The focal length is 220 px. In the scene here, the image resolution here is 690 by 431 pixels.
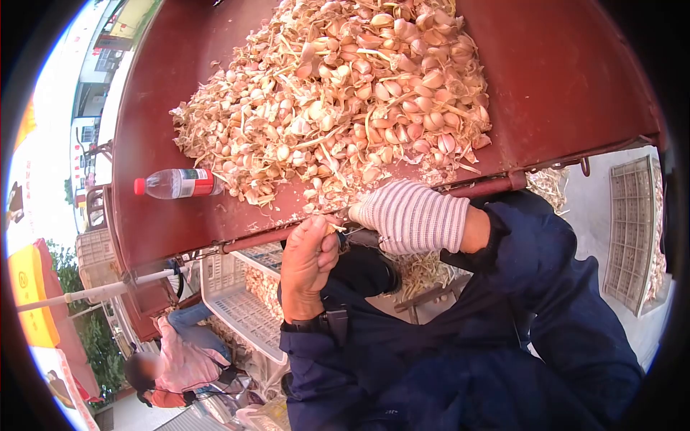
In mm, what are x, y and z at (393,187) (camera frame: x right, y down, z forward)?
(54, -39, 232)

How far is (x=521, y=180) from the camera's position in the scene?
0.22 metres

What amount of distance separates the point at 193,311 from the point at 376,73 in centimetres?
125.6

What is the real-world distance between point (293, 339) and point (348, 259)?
327 millimetres

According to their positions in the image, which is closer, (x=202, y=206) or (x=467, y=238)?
(x=467, y=238)

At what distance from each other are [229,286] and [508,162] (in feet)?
3.84

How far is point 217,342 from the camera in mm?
1009

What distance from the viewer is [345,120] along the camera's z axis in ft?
0.97

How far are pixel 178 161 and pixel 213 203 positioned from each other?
145mm

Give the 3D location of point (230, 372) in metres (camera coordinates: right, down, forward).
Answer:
(-0.688, 0.905, 0.992)

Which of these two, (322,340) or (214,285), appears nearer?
(322,340)

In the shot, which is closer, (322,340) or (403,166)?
(322,340)

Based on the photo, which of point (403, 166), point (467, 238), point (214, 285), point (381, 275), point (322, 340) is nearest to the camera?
point (467, 238)

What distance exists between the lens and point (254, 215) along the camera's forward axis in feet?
1.45

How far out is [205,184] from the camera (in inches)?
16.41

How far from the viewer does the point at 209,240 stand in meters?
0.48

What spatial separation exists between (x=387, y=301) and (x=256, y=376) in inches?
42.10

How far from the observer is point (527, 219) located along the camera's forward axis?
0.17 metres

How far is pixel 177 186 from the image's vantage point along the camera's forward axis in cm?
35.5

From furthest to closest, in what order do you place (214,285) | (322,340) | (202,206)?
1. (214,285)
2. (202,206)
3. (322,340)

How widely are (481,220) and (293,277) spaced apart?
22.4cm

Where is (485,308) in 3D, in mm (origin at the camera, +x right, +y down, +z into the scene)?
(217, 129, 269)

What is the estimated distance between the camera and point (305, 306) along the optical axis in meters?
0.29
